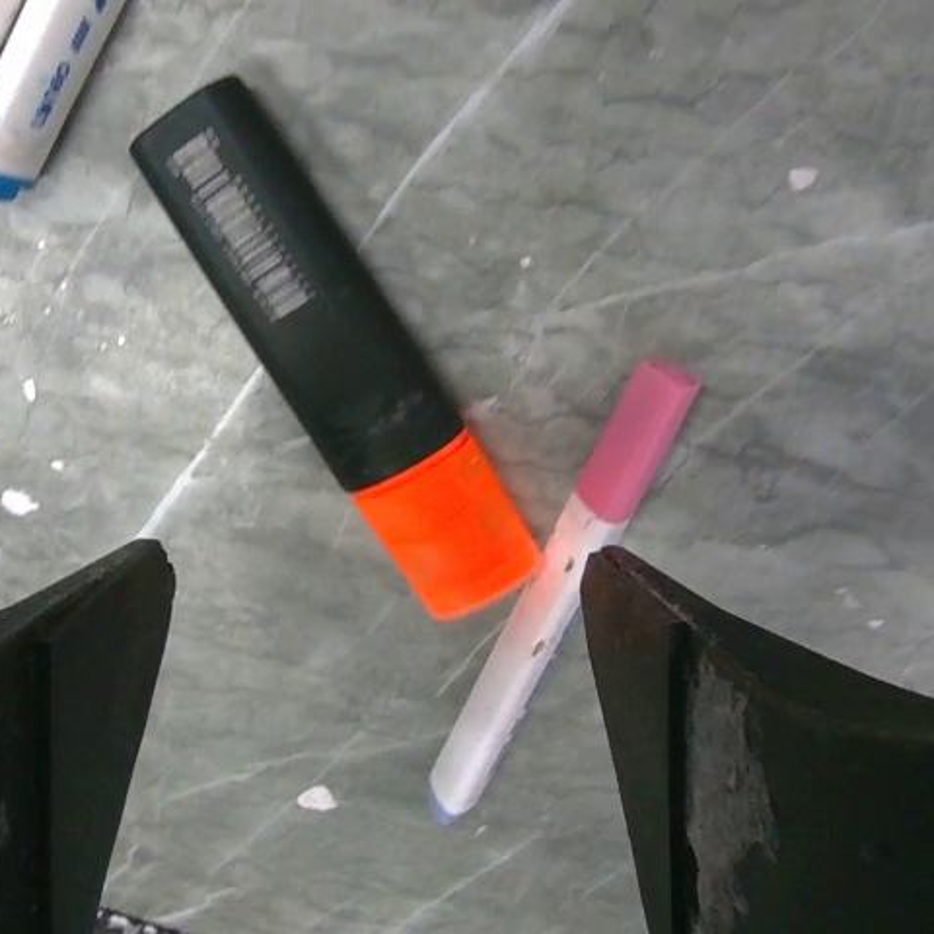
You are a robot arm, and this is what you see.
Q1. How wide must the gripper open to fit around the marker at x=308, y=306 in mm? Format: JSON
A1. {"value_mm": 26}

Q2. Compute the real length of the marker at x=308, y=306. In mm, please. Format: JSON
A2. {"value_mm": 105}

Q3. Compute the depth of the marker at x=308, y=306 in camera coordinates. In mm, please. Format: JSON
A3. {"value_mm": 147}

